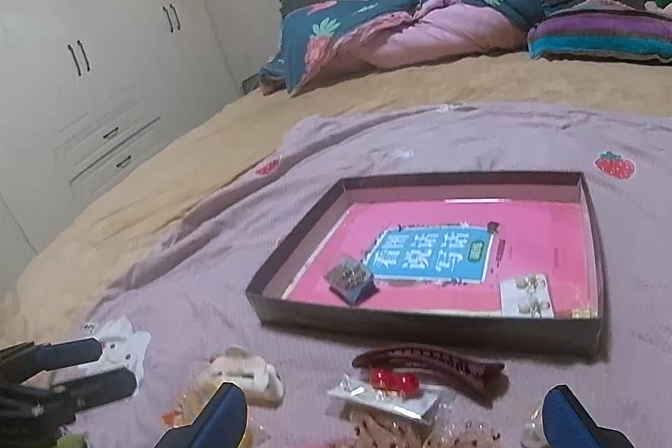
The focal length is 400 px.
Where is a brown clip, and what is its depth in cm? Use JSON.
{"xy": [478, 378], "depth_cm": 25.0}
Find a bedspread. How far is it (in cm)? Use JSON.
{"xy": [137, 212], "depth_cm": 79.0}
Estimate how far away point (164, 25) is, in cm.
192.1
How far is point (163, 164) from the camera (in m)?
1.095
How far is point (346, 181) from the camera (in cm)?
50.0
